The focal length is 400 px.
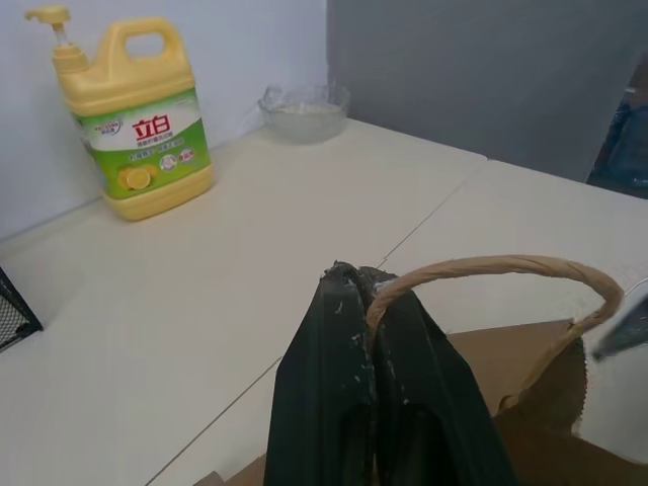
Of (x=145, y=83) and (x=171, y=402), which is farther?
(x=145, y=83)

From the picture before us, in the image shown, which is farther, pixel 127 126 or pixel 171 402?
pixel 127 126

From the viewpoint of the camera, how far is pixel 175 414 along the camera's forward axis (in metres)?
0.313

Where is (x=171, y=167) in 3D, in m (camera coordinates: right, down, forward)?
(-0.199, -0.100, 0.518)

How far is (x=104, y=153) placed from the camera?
0.460m

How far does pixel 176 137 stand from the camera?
50.2 centimetres

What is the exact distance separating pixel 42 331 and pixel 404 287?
43.5 centimetres

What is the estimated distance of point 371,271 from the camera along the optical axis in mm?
88

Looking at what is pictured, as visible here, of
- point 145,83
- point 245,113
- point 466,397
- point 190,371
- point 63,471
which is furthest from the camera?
point 245,113

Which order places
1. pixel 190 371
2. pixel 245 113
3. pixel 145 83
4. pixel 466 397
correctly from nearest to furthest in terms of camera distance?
pixel 466 397 < pixel 190 371 < pixel 145 83 < pixel 245 113

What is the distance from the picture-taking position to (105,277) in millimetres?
448

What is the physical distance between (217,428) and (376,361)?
11.09 inches

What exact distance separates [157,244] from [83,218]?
0.462 ft

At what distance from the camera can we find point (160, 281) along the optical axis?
43.9 cm

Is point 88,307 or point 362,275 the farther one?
point 88,307

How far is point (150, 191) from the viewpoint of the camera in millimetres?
515

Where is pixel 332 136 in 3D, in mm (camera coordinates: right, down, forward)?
(14, -195, 719)

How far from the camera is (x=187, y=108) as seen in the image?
49.8 centimetres

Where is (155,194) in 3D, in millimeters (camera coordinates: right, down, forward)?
(-222, -65, 521)

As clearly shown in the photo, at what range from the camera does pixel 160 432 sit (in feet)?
0.990

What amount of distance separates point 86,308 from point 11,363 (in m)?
0.077

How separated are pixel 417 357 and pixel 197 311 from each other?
371mm

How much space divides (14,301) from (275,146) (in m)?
0.442
